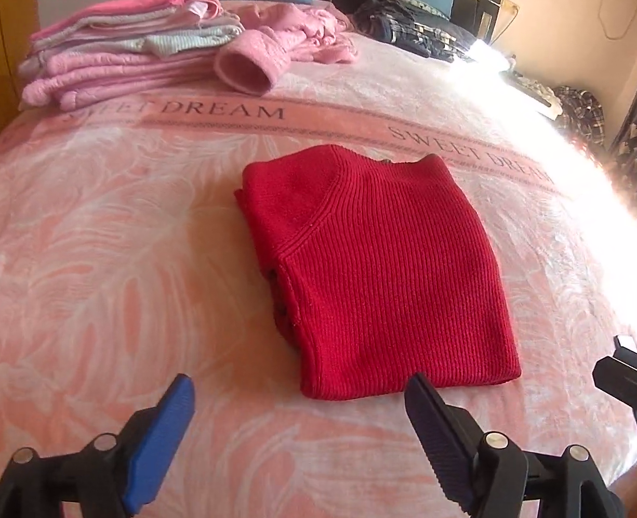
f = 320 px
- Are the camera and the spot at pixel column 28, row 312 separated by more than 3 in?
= yes
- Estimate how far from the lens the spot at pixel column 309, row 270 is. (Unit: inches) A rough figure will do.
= 9
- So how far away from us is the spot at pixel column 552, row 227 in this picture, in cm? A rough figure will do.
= 43
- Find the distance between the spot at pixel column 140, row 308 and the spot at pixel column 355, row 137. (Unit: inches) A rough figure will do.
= 15
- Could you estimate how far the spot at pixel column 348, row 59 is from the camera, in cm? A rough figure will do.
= 70
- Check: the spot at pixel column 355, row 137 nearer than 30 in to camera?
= yes
